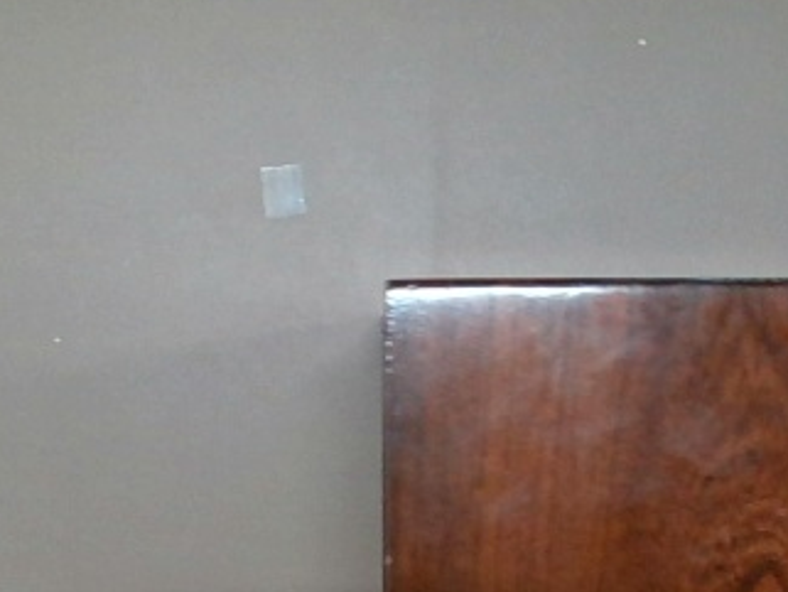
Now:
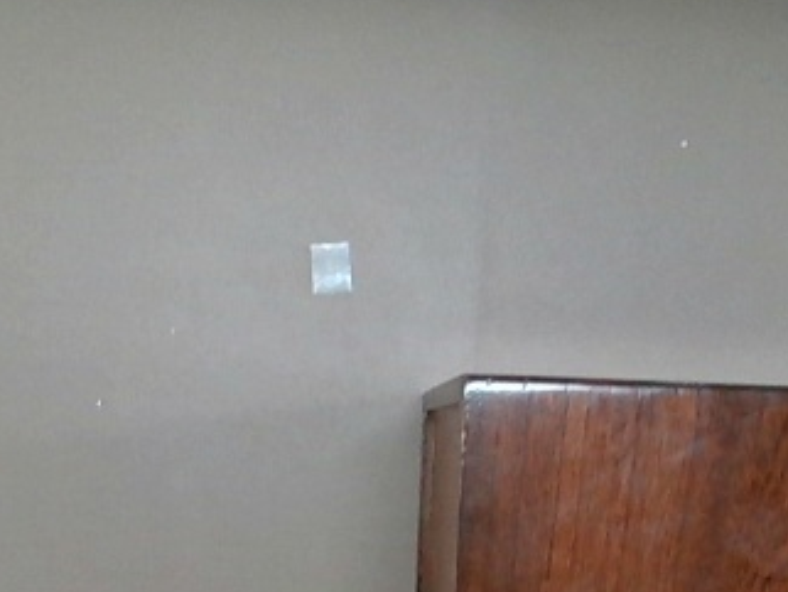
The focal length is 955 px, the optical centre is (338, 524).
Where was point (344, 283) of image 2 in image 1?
[297, 206]
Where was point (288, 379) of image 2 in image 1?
[245, 307]
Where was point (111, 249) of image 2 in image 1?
[61, 183]
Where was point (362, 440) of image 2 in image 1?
[322, 366]
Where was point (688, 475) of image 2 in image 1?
[621, 374]
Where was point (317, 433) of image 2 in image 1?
[277, 361]
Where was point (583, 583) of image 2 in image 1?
[517, 490]
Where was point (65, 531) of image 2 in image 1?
[31, 471]
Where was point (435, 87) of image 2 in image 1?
out of view
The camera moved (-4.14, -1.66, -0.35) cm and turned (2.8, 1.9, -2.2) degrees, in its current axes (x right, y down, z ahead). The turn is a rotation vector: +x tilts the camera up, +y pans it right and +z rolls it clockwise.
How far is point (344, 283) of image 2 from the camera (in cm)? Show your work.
In image 1: (297, 206)
Lens distortion: small
With the camera's turn undone = (297, 206) rotated by (-2.8, -1.9, 2.2) degrees = (277, 255)
Parallax in x = 277 - 344 = -67 px
Pixels from centre = 277 - 338 = -61 px
Depth = (focal length × move right - pixels from centre × move ahead) / parallax = (955 × (-4.14) - (-61) × (-0.35)) / (-67) = (-3953.7 - 21.35) / (-67) = -3975.05 / (-67) = 59.3 cm
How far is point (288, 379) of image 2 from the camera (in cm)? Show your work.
In image 1: (245, 307)
Lens distortion: small
With the camera's turn undone = (245, 307) rotated by (-2.8, -1.9, 2.2) degrees = (221, 351)
Parallax in x = 221 - 288 = -67 px
Pixels from centre = 221 - 338 = -117 px
Depth = (focal length × move right - pixels from centre × move ahead) / parallax = (955 × (-4.14) - (-117) × (-0.35)) / (-67) = (-3953.7 - 40.95) / (-67) = -3994.65 / (-67) = 59.6 cm
